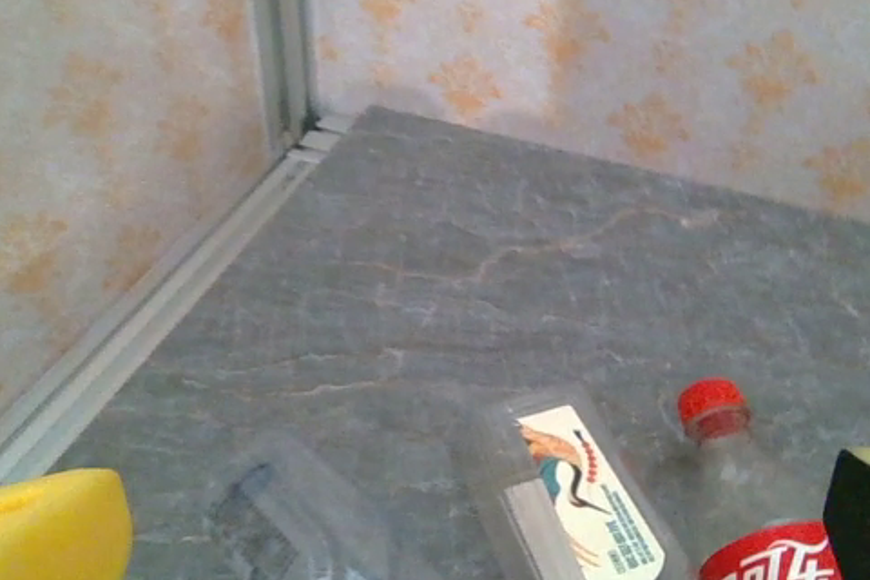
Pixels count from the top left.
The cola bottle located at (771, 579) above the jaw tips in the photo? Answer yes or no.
No
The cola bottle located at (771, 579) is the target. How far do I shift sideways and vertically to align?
10.5 centimetres right, 15.1 centimetres down
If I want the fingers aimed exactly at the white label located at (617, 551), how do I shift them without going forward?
5.1 centimetres right, 14.5 centimetres down
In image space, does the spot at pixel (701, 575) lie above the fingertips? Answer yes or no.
No
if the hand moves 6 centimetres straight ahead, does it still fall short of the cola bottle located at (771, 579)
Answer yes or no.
Yes
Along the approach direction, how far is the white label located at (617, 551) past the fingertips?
~10.9 centimetres
